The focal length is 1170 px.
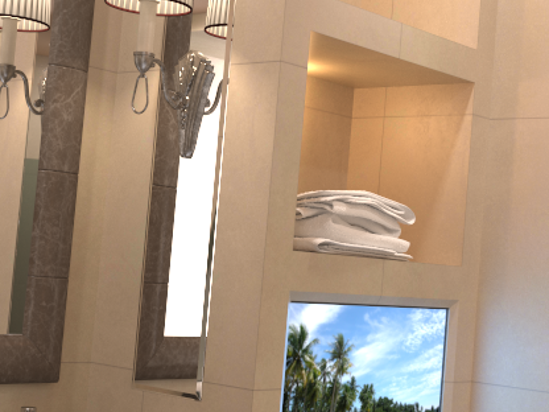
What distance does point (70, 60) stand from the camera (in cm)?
248

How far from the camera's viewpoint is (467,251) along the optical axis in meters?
2.79

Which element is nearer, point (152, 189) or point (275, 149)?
point (275, 149)

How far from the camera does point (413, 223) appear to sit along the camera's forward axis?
9.44ft

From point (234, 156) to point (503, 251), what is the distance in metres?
0.79

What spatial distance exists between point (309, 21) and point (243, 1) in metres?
0.14

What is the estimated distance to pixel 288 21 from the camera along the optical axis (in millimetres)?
2303

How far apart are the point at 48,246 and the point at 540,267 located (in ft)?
3.67

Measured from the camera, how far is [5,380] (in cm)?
240

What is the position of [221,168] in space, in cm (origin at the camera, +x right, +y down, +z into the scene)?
(-11, -8, 237)

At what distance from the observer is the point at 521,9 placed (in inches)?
111

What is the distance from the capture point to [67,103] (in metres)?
2.48

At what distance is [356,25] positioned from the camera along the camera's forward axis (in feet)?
8.07

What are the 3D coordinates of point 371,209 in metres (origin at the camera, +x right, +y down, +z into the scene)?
(0.21, 0.01, 2.54)

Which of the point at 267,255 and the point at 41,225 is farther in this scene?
the point at 41,225

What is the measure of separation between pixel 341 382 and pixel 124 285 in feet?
1.66

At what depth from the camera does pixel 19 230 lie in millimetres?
2427

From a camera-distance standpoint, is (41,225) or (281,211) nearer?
(281,211)

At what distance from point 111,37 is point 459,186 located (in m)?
0.89

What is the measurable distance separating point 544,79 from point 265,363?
101cm

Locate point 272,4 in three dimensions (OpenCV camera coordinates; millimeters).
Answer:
(-3, -399, 2320)
